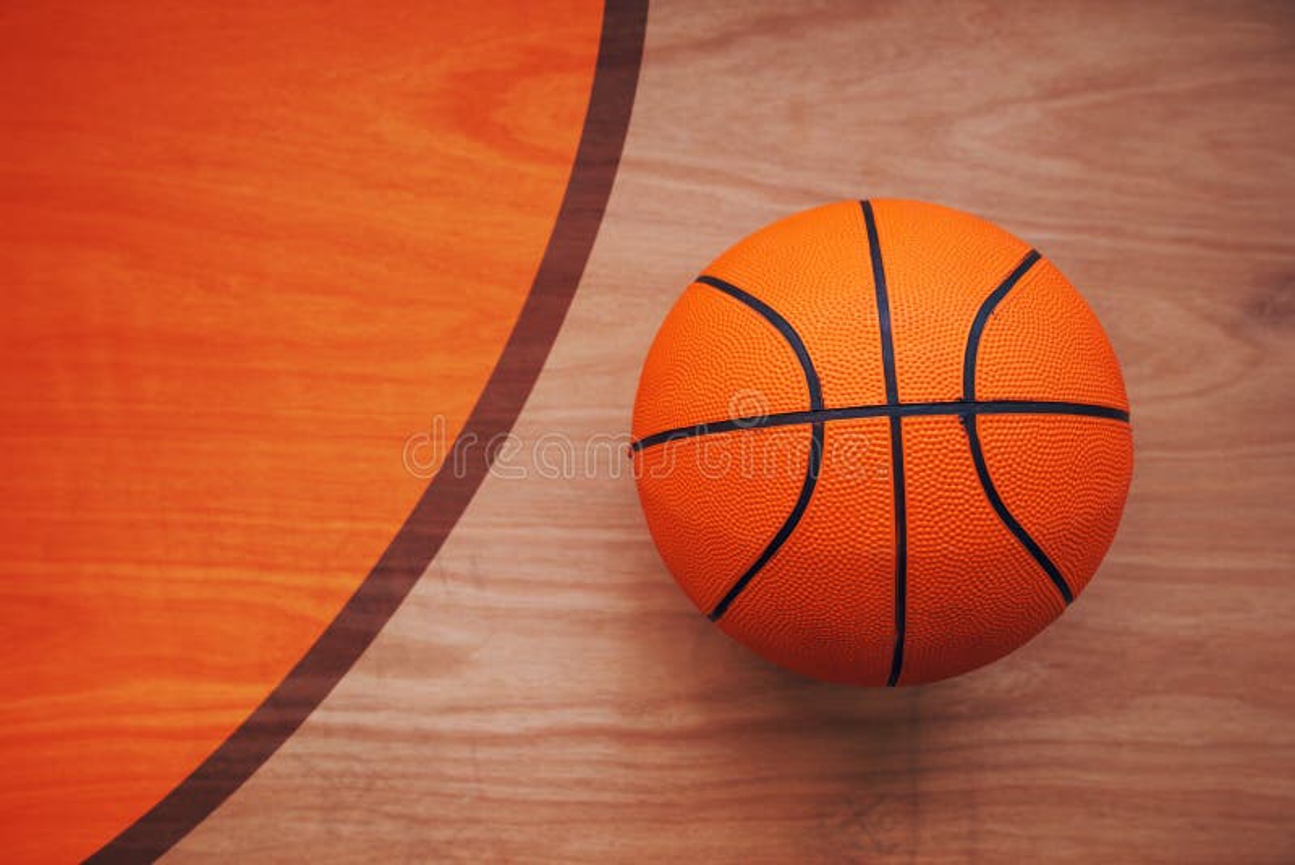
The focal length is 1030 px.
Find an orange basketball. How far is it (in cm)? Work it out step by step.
Position in the image: (881, 444)
Opposite edges: (633, 425), (1129, 459)
Apparent size = sqrt((1129 - 633)^2 + (459 - 425)^2) = 497 px
Real size: about 24.2 cm
Depth = focal length * real size / apparent size = 1030 * 24.2 / 497 = 50.2 cm
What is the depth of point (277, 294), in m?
0.686
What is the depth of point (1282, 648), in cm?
66.7
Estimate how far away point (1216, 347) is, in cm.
68.5
